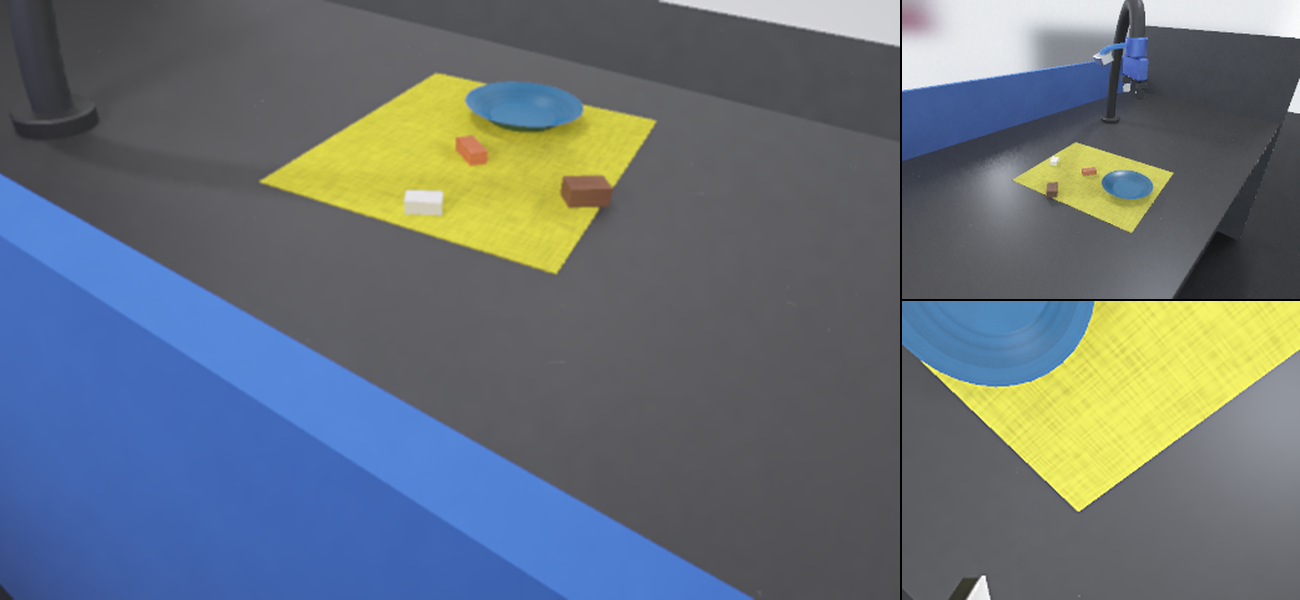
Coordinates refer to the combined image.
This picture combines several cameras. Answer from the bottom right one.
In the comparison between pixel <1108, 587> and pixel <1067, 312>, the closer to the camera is pixel <1067, 312>.
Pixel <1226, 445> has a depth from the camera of 0.365m.
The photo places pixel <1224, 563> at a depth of 0.413m.
